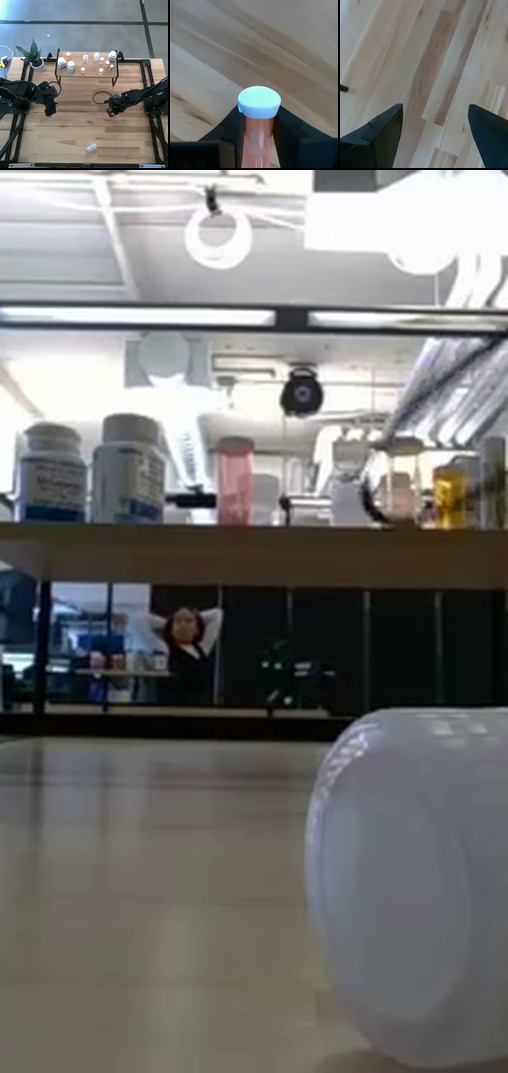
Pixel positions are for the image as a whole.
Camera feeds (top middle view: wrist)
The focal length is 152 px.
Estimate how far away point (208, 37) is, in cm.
12.6
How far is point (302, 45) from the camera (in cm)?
11.3
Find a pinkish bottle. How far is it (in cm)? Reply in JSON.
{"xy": [257, 136], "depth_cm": 9.2}
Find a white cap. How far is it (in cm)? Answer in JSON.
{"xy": [259, 102], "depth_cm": 8.9}
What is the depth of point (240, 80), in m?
0.13
